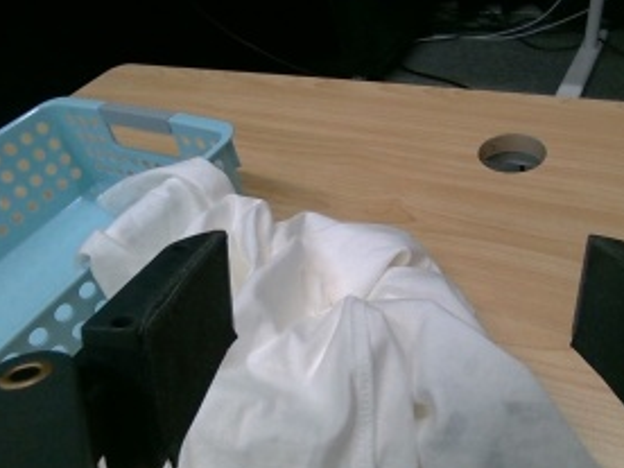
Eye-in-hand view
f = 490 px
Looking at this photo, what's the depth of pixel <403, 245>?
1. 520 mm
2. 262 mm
2
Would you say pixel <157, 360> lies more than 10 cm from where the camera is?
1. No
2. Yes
1
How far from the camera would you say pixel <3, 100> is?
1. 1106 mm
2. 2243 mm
1
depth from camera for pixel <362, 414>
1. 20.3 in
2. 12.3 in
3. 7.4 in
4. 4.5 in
3
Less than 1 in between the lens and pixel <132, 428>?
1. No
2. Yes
1
